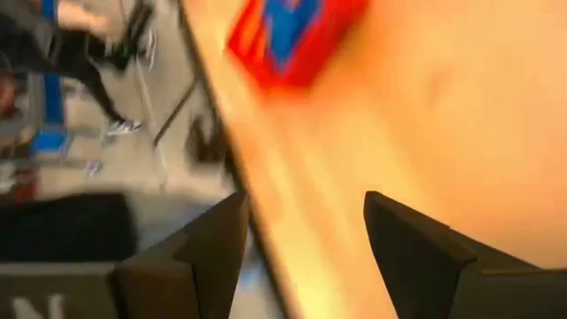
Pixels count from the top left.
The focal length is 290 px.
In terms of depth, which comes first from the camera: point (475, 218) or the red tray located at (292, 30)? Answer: Point (475, 218).
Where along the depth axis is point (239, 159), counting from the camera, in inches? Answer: 15.7 inches.
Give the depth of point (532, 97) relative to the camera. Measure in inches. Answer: 7.2 inches.
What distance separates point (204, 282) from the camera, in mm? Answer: 63 millimetres.
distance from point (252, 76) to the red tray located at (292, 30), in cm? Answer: 6.8 centimetres.
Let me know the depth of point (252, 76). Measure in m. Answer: 0.329 metres.
